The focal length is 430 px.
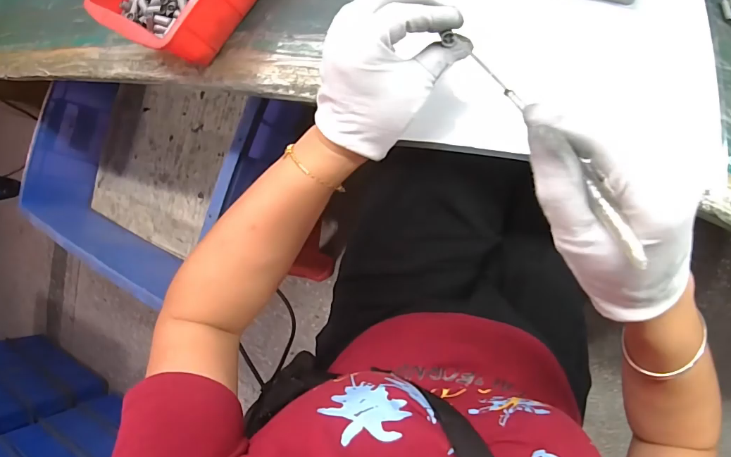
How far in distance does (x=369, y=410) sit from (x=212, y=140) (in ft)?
2.273

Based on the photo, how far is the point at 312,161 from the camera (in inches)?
11.49

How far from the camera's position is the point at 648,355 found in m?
0.204

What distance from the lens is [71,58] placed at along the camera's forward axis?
46.7 cm

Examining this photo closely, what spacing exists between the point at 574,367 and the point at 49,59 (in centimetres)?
81.3

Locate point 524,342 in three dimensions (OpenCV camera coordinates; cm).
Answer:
(15.1, 10.8, 38.3)

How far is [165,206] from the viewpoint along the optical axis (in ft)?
2.672

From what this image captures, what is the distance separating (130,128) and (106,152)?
8.7 centimetres

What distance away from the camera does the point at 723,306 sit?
99.0 cm

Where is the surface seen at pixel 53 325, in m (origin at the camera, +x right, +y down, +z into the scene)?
(-1.558, 0.453, 1.697)

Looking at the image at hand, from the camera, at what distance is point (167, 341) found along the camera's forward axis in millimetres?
291

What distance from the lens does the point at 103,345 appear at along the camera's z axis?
158.0cm

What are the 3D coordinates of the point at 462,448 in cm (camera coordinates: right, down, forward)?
(5.6, 12.9, 22.5)

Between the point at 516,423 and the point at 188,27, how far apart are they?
1.300 feet

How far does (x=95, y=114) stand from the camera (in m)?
0.816

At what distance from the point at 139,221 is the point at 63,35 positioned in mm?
451

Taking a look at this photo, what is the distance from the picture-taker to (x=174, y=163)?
0.818 m
